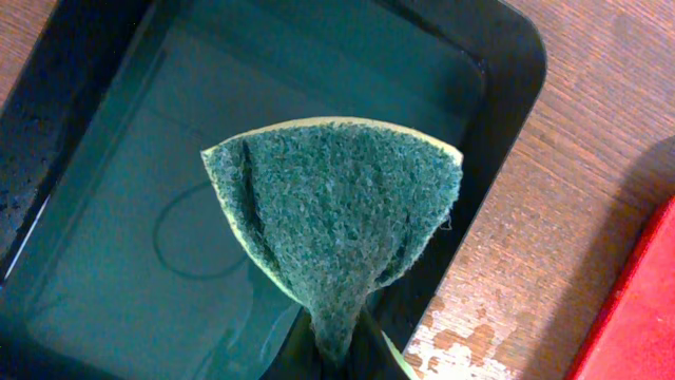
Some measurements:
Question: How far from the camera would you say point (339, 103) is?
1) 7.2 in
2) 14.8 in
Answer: 1

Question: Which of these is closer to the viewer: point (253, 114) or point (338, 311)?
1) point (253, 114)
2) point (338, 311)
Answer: 2

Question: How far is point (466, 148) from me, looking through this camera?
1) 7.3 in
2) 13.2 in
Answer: 1

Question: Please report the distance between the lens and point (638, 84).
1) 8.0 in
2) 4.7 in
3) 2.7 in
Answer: 1

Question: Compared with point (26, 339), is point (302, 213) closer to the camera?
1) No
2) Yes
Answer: 2

